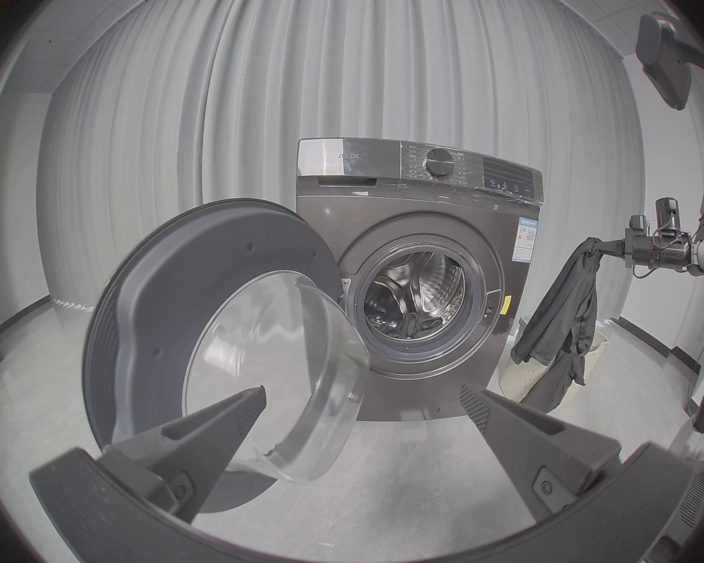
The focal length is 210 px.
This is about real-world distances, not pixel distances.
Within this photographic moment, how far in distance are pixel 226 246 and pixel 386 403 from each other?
0.655 metres

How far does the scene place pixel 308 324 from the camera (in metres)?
0.329

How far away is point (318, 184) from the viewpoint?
413 mm

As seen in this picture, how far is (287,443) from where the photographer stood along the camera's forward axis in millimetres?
308

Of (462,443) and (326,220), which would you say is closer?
(326,220)

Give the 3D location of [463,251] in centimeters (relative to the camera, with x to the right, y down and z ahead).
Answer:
(26.6, -7.1, 45.4)

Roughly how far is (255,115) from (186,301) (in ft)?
3.526

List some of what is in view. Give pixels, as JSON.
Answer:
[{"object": "hanging garment", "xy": [562, 321]}]

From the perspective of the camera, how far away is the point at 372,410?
626 mm

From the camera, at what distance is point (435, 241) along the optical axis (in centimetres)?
44.9

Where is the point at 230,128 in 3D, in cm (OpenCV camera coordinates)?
(-58.9, -73.5, 77.7)

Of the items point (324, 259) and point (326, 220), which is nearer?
point (324, 259)

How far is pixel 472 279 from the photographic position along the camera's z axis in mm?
470

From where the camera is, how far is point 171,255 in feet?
0.424

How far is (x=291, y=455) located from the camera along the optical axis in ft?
0.943

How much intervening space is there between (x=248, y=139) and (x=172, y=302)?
3.412 feet

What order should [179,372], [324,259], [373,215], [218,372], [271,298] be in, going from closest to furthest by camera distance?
[179,372]
[218,372]
[271,298]
[324,259]
[373,215]

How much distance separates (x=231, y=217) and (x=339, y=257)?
0.303 m
